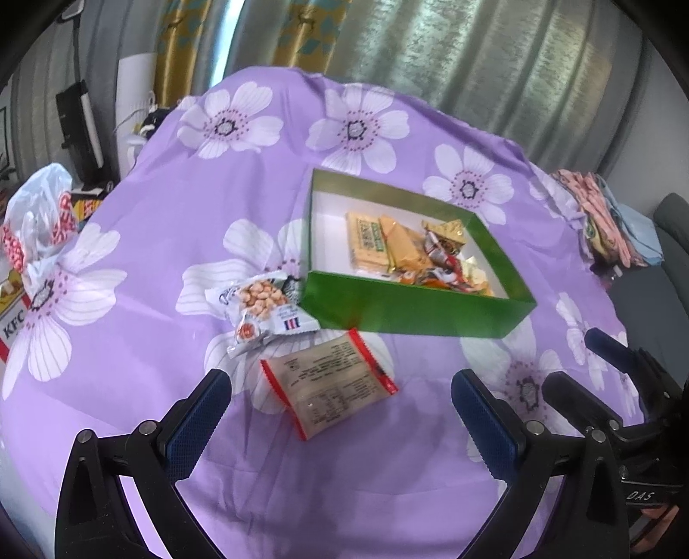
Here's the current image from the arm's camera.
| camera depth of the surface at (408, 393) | 21.9 centimeters |
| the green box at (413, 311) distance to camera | 23.4 centimeters |
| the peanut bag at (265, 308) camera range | 18.9 centimeters |
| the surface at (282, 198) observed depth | 36.9 centimeters |
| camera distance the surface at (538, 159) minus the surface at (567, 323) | 49.1 centimeters |
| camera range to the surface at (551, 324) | 35.9 centimeters |
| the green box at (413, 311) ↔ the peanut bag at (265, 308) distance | 12.9 centimeters |
